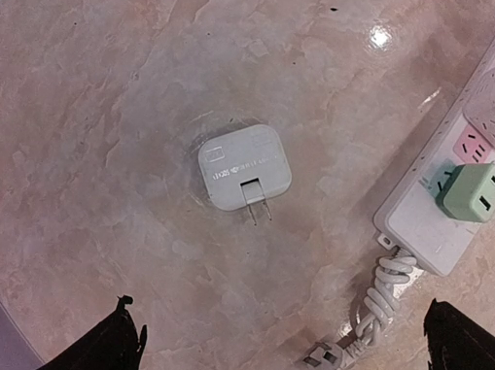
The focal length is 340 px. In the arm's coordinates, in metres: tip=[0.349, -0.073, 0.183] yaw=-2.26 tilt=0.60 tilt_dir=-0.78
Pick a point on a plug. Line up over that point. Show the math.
Plug: at (472, 196)
Where the gripper would land: (266, 253)
Error right in the picture ≈ 0.139 m
Error up in the picture ≈ 0.038 m
Picture right, in the arm's axes = (cos(yaw), sin(yaw)) = (cos(-2.26), sin(-2.26)) = (-0.636, -0.772)
Picture up, in the arm's axes = (-sin(yaw), cos(yaw)) = (0.772, -0.636)
Move = error right × picture right + error up × picture up = 0.139 × (-0.636, -0.772) + 0.038 × (0.772, -0.636) = (-0.059, -0.131) m
Target = tip + move = (0.349, -0.073) + (-0.059, -0.131) = (0.290, -0.204) m
Distance to move = √((-0.059)² + (-0.131)²) = 0.144 m
Lined up before the move (within 0.02 m)? 0.144 ≥ 0.02, so no
